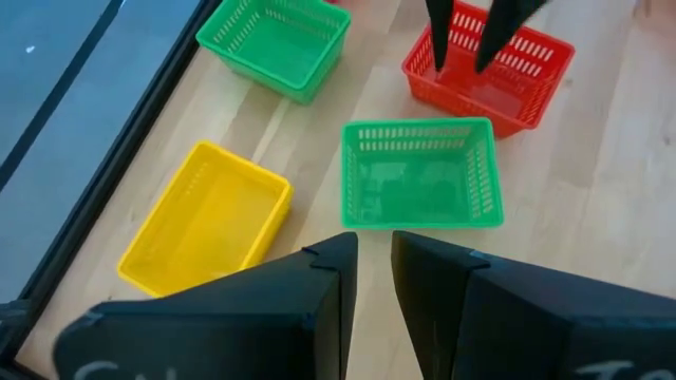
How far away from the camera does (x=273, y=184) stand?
0.352 m

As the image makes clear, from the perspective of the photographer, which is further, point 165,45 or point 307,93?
point 165,45

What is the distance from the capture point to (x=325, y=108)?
0.433 meters

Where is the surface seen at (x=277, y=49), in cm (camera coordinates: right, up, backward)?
(-8.4, 18.9, -44.8)

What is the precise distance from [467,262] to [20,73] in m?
2.003

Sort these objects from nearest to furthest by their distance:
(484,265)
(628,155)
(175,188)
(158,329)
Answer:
(158,329), (484,265), (175,188), (628,155)

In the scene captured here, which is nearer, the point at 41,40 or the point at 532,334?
the point at 532,334

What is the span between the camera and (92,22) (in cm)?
149.1

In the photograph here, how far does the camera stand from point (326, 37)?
43.8 cm

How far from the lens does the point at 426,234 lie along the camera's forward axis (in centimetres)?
37.3

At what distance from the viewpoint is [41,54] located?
4.762ft

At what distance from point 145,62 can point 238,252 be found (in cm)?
135.5

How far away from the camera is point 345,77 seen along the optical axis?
447 mm

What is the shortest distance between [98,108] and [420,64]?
1404 millimetres

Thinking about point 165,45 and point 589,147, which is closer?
point 589,147

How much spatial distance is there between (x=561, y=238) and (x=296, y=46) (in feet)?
1.278

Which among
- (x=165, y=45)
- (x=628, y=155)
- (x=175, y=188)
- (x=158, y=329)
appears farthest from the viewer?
(x=165, y=45)

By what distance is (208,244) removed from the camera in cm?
37.1

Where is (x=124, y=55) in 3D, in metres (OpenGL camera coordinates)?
(-0.900, 0.569, -1.405)

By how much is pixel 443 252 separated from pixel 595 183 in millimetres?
407

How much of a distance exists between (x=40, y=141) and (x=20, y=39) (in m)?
0.562

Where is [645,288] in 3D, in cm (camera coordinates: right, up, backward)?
(31.2, -9.8, -34.6)

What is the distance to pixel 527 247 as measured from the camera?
1.198 ft
